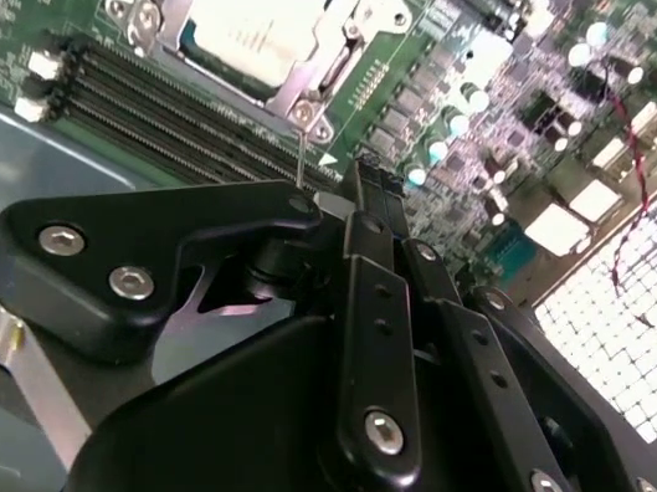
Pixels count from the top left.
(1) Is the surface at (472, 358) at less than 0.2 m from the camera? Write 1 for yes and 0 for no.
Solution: 1
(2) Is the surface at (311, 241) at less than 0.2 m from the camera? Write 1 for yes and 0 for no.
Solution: 1
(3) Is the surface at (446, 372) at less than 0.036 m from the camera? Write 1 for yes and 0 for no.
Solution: 0
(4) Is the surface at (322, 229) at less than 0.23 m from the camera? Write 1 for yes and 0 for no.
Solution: 1
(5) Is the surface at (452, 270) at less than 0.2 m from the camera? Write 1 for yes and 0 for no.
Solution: 0
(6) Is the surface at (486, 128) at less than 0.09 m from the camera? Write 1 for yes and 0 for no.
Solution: 0
